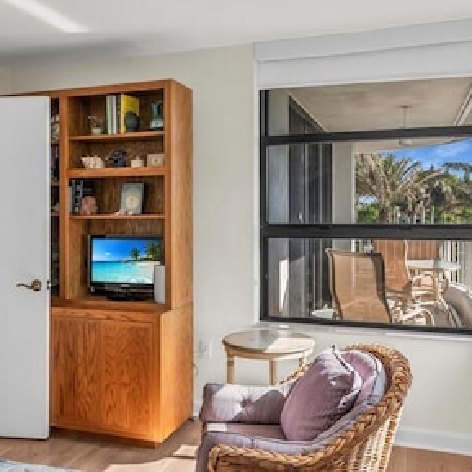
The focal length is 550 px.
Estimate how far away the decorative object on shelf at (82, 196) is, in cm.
369.7
